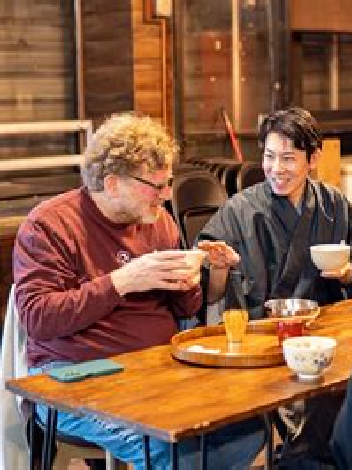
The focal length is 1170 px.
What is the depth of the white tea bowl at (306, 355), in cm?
249.0
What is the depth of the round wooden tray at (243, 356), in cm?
277.5
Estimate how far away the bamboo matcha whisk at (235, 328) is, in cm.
280.3
